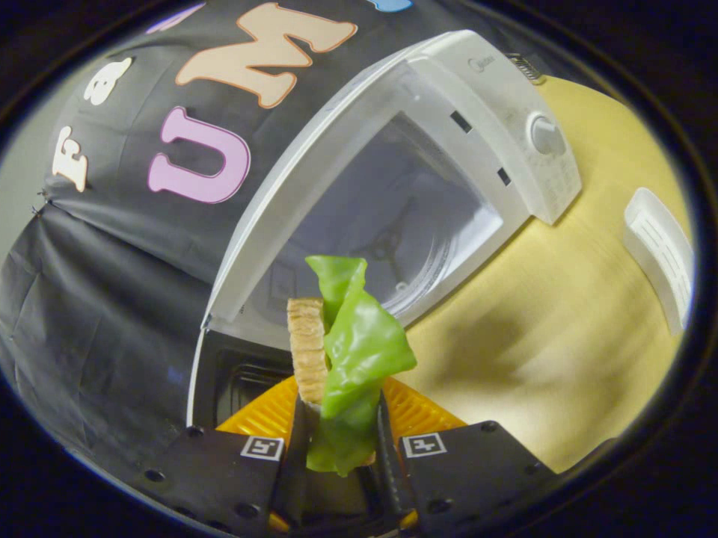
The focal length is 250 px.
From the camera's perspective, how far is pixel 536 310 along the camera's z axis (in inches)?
8.14

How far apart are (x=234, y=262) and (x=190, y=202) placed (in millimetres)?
516

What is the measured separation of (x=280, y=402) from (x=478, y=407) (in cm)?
22.8

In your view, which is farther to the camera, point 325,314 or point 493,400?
point 493,400

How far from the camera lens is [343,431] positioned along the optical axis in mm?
89

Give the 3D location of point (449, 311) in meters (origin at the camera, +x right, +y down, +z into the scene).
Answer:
(0.120, 0.063, 0.295)

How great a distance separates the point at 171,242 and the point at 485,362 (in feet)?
2.62

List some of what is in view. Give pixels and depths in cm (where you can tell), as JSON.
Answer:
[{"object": "sandwich", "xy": [343, 359], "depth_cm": 10.1}, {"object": "microwave oven", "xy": [425, 187]}]

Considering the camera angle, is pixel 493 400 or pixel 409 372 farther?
pixel 409 372

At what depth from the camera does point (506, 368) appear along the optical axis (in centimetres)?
20.3

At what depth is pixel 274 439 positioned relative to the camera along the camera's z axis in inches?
2.34

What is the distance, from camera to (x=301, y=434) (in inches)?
3.04

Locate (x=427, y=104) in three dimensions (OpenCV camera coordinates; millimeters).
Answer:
(54, -135, 129)

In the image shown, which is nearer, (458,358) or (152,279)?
(458,358)

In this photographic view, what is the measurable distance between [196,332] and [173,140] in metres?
0.67

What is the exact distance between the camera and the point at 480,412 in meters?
0.19

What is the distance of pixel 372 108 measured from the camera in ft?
0.42

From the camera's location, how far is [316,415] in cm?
9.4
